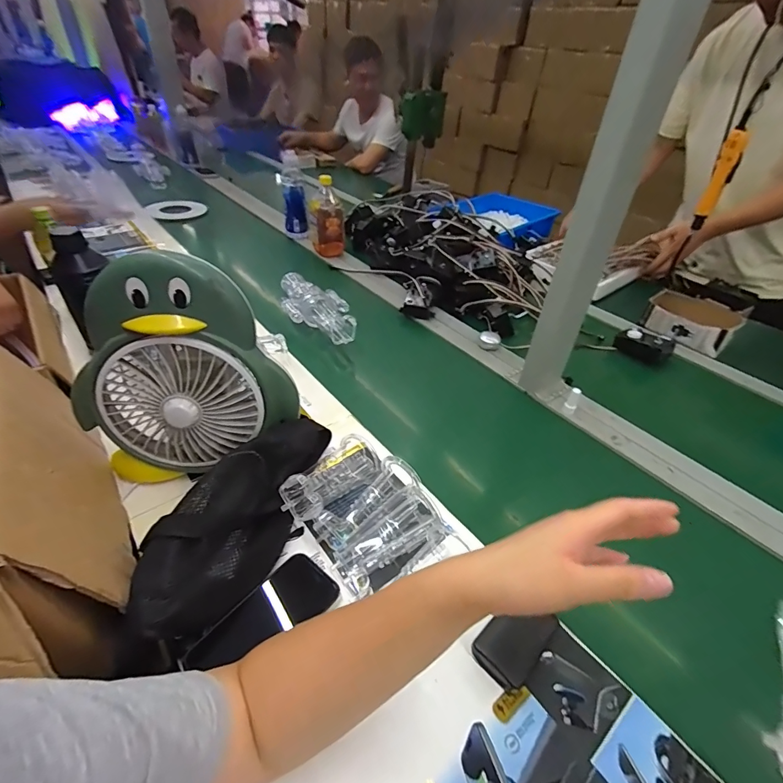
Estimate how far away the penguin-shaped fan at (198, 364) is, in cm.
49.7
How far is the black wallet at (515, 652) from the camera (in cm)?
43.1
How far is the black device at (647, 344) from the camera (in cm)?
87.5
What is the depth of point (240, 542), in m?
0.436
